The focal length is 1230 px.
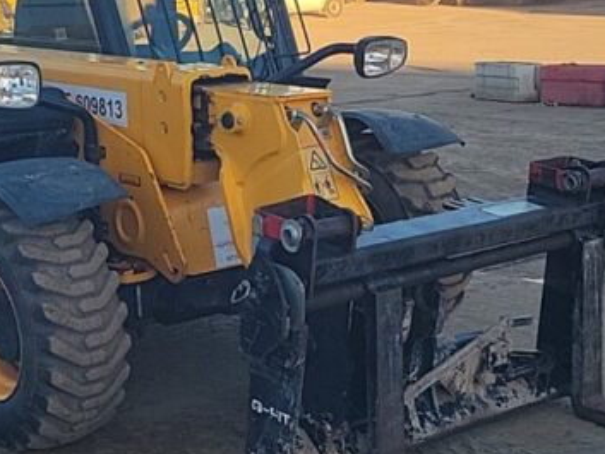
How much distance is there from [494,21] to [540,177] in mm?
28555

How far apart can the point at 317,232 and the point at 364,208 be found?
1005 millimetres

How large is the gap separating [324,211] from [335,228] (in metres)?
0.10

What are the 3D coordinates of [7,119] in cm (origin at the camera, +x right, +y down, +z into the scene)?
(-124, -46, 525)

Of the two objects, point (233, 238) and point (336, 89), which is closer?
point (233, 238)

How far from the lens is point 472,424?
489 cm

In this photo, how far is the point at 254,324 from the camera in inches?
163

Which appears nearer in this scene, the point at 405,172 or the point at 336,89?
the point at 405,172

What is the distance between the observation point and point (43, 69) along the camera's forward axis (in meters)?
5.36

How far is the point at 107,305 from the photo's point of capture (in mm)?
4667

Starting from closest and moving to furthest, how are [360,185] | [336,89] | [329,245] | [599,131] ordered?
1. [329,245]
2. [360,185]
3. [599,131]
4. [336,89]

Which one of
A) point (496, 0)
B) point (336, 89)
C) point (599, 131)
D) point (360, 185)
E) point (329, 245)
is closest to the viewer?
point (329, 245)

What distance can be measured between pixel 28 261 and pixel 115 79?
0.86m

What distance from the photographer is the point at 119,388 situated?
475 centimetres

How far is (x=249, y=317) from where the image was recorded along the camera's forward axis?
4159 millimetres

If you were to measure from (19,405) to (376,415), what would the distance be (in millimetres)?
1404

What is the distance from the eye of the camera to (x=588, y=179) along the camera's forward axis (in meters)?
4.79

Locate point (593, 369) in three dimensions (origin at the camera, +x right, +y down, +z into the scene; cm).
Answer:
(120, 58, 504)

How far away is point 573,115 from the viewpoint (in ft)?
46.5

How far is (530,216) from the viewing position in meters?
4.70

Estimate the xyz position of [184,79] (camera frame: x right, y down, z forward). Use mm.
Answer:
(-458, -572, 4798)

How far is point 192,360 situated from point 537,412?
1.73m

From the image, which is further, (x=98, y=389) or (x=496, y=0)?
(x=496, y=0)
